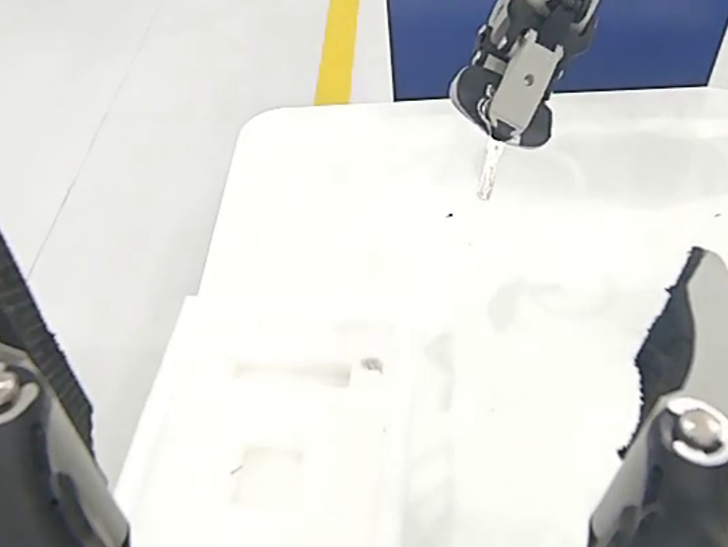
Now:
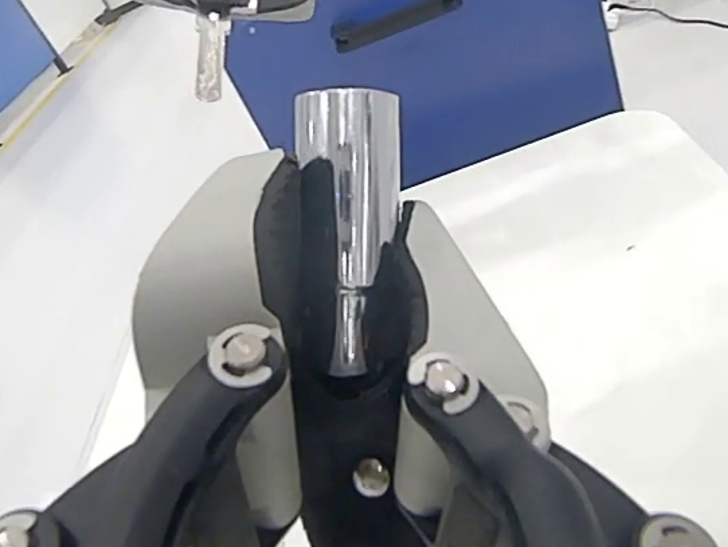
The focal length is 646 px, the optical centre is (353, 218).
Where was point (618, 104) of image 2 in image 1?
[708, 78]
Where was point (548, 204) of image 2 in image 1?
[647, 155]
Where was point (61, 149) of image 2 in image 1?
out of view
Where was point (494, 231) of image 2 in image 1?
[597, 165]
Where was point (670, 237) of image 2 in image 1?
out of view
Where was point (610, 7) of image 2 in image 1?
out of view
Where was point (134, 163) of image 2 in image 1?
out of view
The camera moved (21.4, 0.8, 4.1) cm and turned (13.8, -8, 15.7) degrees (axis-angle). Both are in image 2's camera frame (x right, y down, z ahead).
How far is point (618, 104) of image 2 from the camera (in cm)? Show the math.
In image 1: (708, 78)
Lens distortion: too large to triangulate
Depth ≈ 71.8 cm
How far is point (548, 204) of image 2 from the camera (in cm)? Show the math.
In image 1: (647, 155)
Lens distortion: small
Without the rotation = (647, 155) rotated by (-13.8, 8, -15.7) degrees = (751, 215)
Parallax in x = 751 - 548 = 203 px
Pixels from centre = 751 - 353 = 398 px
Depth = (focal length · move right - pixels from centre · move ahead) / parallax = (646 · 21.4 - 398 · 4.1) / 203 = (13824.4 - 1631.8) / 203 = 12192.6 / 203 = 60.1 cm
